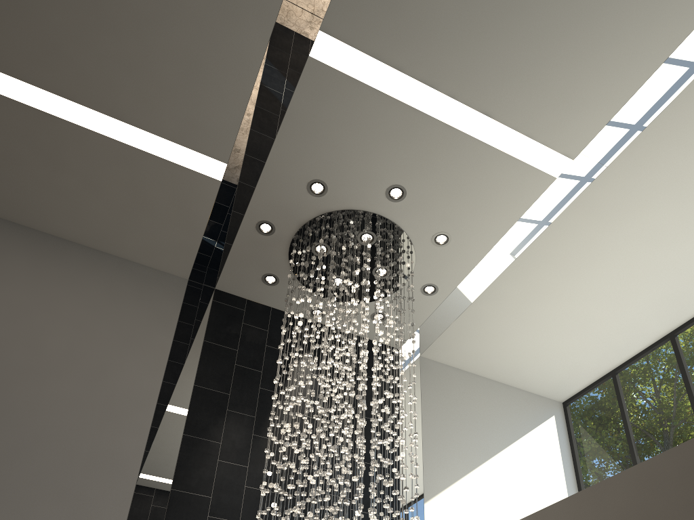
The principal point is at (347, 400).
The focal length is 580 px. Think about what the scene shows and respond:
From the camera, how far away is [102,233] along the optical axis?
586 centimetres

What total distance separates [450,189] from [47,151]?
11.7 ft

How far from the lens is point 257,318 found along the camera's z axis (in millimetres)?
6532

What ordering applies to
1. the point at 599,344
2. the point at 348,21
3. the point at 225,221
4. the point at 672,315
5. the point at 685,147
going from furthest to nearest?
the point at 599,344, the point at 672,315, the point at 225,221, the point at 685,147, the point at 348,21

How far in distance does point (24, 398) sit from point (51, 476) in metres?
0.75

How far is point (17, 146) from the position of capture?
16.6 feet

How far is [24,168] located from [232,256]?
1.99 m

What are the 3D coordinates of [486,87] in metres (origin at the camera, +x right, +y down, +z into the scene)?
(1.06, -2.38, 4.45)

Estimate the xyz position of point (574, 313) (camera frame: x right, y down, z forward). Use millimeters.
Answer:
(2558, -973, 6574)

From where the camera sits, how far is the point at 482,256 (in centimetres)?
591

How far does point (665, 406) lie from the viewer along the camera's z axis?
21.6ft

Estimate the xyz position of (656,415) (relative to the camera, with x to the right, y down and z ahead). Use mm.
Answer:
(3536, 173, 6679)

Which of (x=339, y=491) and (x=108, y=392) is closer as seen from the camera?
(x=108, y=392)

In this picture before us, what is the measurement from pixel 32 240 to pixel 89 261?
1.80 feet

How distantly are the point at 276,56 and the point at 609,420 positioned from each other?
5.58 meters

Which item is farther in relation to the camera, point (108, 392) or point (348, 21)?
point (108, 392)

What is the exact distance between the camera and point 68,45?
4320mm

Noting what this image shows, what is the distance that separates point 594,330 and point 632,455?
4.99ft

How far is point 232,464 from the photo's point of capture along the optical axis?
557 cm

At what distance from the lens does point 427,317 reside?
266 inches

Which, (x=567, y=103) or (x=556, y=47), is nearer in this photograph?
(x=556, y=47)

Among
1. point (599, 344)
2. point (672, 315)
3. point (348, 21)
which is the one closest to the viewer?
point (348, 21)

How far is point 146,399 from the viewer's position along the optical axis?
5506mm
